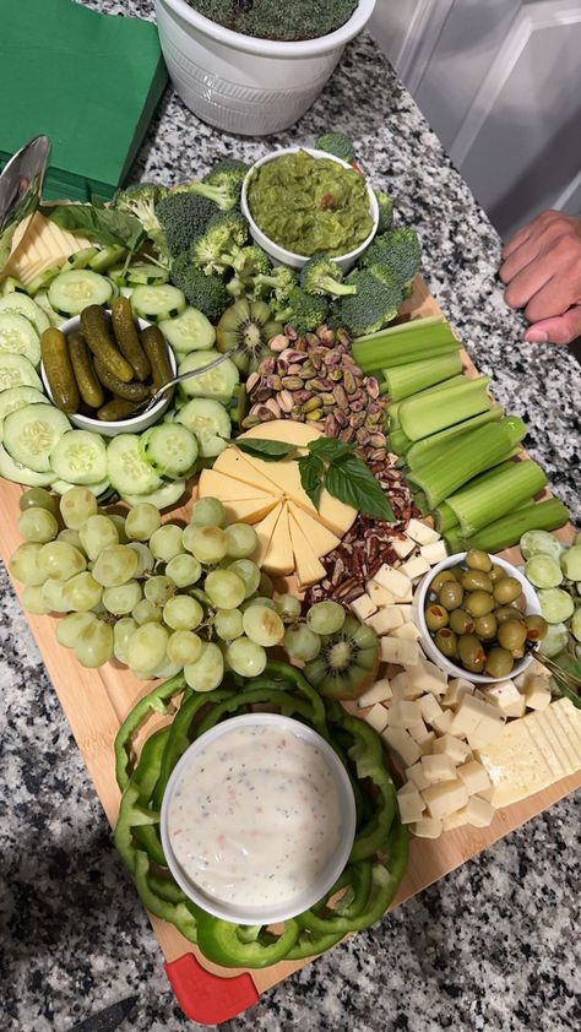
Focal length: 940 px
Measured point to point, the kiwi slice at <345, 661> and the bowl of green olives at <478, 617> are 9 cm apart.
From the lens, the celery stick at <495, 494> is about 65 cm away.
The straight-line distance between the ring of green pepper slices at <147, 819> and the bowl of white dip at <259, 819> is 7 cm.
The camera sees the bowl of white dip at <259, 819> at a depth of 52 cm.
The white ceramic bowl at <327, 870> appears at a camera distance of 51 cm.
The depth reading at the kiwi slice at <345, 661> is 60 cm.
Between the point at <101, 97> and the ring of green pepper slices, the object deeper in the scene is the point at <101, 97>.
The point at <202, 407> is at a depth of 60 cm.
